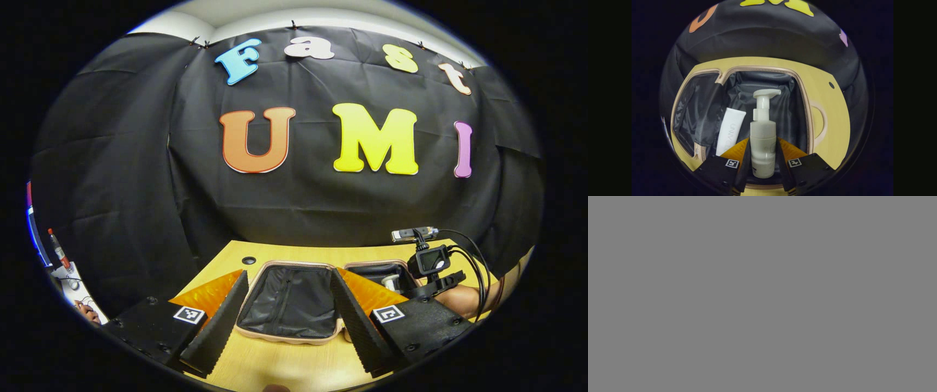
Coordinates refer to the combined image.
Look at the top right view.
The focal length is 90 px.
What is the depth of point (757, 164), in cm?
10.7
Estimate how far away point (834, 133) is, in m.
0.226
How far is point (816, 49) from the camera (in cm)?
37.7
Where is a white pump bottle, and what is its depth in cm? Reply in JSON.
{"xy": [763, 136], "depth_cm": 11.4}
